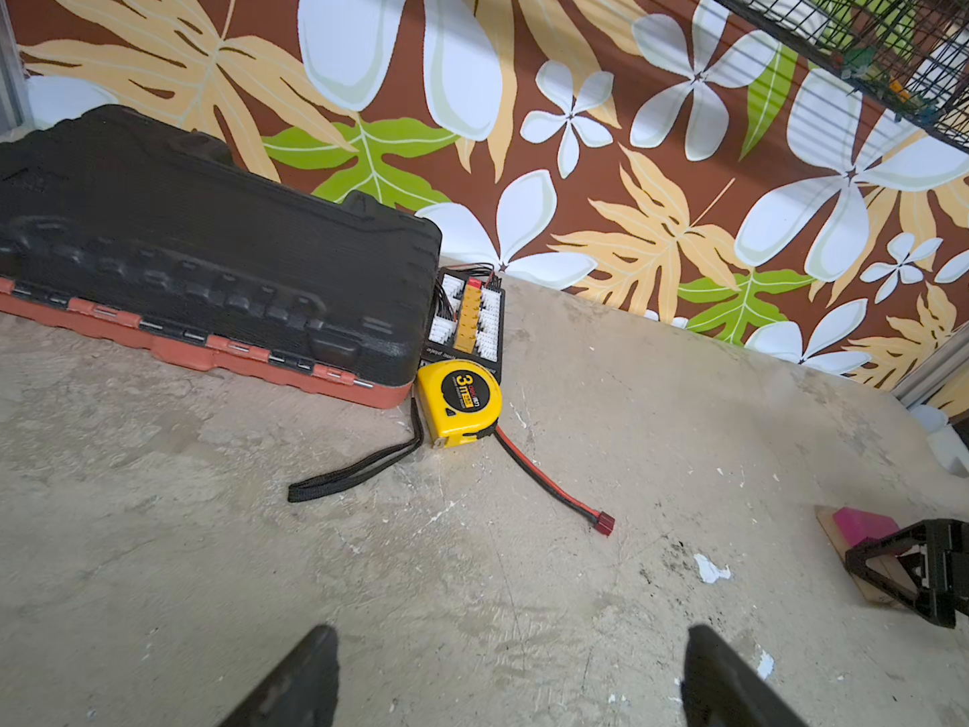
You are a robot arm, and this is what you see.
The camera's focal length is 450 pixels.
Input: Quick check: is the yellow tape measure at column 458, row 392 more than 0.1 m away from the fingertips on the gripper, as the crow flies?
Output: Yes
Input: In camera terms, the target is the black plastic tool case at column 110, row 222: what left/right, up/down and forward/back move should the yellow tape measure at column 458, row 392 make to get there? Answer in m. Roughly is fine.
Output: left 0.19, up 0.09, back 0.06
